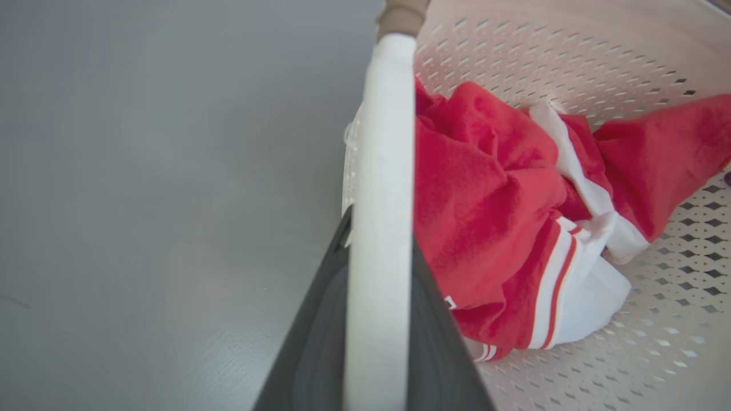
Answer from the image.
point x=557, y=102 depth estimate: 198 millimetres.
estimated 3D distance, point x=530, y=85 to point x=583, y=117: 56 millimetres.
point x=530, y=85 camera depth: 186 millimetres.
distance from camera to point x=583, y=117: 202 millimetres.
